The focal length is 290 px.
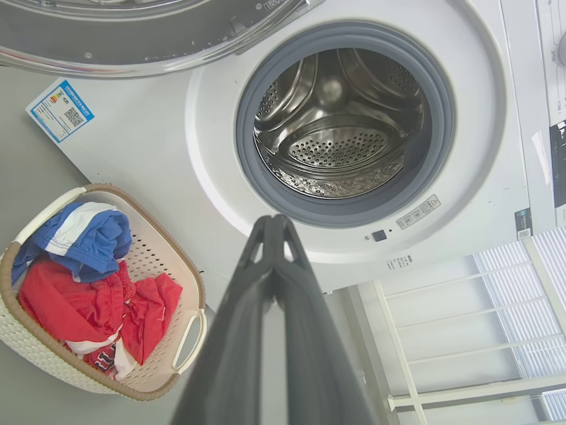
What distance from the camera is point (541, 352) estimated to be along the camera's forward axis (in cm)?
154.9

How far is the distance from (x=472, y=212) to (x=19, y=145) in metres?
0.790

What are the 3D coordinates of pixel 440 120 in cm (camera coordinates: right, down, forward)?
(23.6, -13.9, 42.7)

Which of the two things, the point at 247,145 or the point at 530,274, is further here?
the point at 530,274

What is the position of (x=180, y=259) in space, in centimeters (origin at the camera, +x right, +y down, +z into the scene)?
(-19.6, 8.9, 55.3)

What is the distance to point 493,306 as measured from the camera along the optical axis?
170.0 centimetres

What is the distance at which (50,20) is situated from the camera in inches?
8.89

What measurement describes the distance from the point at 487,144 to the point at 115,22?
0.505m

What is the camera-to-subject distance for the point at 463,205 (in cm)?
49.0

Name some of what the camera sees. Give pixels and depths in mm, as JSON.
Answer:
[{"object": "washing machine door", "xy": [105, 35], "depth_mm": 246}]

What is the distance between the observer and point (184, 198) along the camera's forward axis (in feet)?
1.796

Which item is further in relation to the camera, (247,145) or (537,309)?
(537,309)

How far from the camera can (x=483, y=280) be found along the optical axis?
174.8 centimetres

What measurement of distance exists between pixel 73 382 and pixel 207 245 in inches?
11.84

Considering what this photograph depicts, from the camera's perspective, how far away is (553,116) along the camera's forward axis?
400mm

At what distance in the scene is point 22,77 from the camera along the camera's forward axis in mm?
519

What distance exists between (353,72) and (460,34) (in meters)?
0.392

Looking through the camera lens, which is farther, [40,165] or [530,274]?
[530,274]
